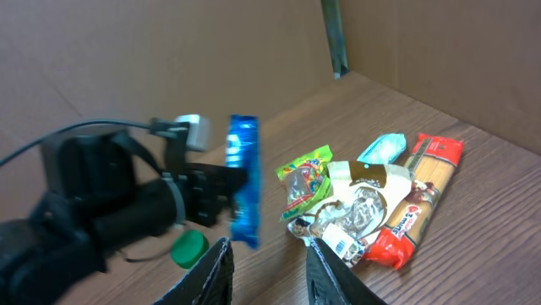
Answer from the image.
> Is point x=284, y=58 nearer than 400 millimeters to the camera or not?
Nope.
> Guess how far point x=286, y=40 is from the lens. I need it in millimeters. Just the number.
742
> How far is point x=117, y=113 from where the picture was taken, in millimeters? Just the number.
670
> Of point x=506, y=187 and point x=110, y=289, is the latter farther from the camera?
Yep.
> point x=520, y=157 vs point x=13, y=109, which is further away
point x=13, y=109
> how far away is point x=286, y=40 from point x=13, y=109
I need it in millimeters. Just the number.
652
